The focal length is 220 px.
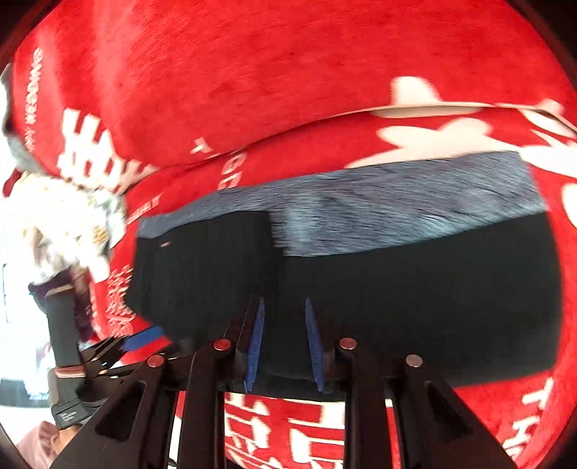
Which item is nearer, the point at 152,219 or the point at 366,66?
the point at 366,66

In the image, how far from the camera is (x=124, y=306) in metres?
0.387

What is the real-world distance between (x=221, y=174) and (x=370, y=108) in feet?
0.705

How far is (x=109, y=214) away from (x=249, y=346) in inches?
22.99

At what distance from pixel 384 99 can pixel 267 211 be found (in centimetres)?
15.7

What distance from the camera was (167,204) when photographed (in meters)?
0.363

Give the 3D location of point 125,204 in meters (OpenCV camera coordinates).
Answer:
(-0.420, -0.112, 0.469)

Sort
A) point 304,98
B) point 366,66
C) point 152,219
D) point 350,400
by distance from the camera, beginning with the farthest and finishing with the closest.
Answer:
point 152,219 → point 304,98 → point 366,66 → point 350,400

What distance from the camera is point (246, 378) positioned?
0.066 metres

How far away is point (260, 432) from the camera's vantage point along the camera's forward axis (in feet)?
0.584

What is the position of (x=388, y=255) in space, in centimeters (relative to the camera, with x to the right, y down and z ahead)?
(6.8, 0.6, 13.7)

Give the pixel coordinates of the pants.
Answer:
(415, 299)

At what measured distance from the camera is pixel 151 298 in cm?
30.5

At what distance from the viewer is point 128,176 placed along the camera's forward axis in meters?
0.390

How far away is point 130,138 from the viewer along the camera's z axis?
0.261 m

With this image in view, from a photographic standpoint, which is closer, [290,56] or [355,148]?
[290,56]

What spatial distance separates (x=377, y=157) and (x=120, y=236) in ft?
1.886

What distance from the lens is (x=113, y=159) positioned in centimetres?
32.4
